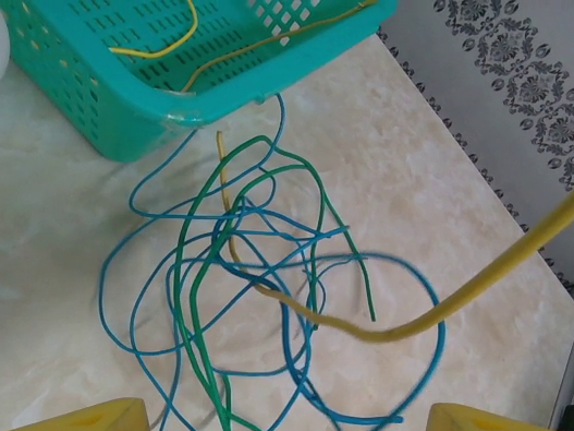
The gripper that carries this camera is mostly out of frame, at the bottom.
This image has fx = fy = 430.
To line the gripper up with the teal basket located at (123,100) in its own frame, it must move 57 millimetres up.
The lateral correction needed for the teal basket is to the left.
In the gripper's forward direction, the gap from the tips to the teal basket measures 107 millimetres.
